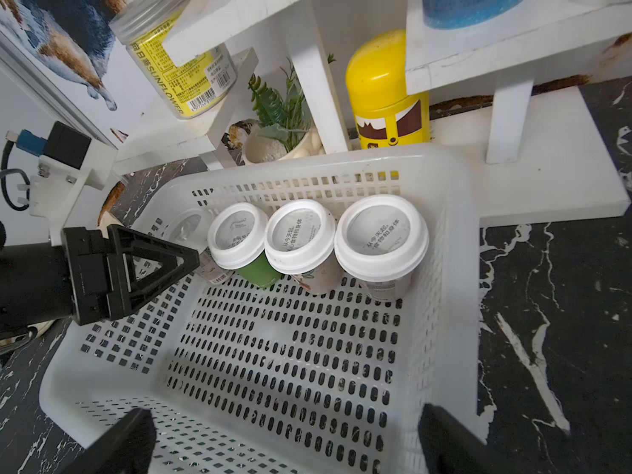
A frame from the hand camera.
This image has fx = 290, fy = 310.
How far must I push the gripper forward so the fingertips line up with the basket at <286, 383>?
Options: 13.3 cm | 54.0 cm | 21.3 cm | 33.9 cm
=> 13.3 cm
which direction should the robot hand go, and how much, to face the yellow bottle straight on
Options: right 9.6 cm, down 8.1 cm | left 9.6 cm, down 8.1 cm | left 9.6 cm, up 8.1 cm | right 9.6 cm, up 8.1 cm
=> right 9.6 cm, up 8.1 cm
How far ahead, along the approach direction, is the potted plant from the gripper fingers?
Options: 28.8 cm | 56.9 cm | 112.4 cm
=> 28.8 cm
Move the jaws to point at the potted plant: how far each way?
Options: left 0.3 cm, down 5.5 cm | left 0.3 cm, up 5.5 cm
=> left 0.3 cm, up 5.5 cm
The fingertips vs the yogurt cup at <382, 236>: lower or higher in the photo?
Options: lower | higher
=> lower
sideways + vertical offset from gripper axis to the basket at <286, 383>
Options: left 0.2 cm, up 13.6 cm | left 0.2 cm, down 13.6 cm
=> left 0.2 cm, down 13.6 cm
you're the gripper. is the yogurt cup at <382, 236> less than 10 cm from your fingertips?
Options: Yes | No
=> No
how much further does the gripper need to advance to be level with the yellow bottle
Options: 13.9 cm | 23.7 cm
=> 23.7 cm
